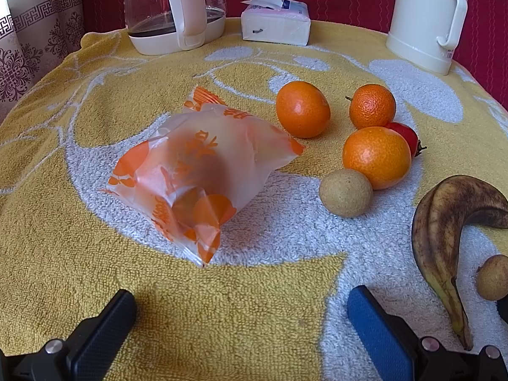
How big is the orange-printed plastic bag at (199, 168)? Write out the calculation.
Physical size ≈ 6.6 cm
Endpoints: (153, 223), (247, 112)
Apparent size = √((247 - 153)² + (223 - 112)²) = 145 px
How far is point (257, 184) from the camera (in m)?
0.121
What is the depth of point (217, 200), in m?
0.103
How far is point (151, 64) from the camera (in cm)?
26.1
